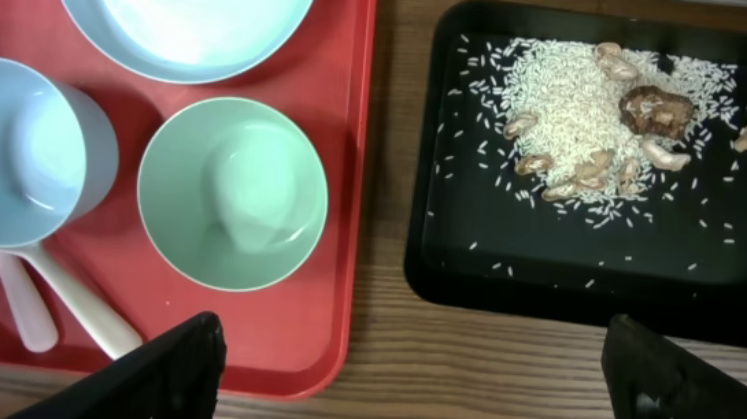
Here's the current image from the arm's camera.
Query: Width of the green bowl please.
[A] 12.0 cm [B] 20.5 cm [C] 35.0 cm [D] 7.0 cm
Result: A
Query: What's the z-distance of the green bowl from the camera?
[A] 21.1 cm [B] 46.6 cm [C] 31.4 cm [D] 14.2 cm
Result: C
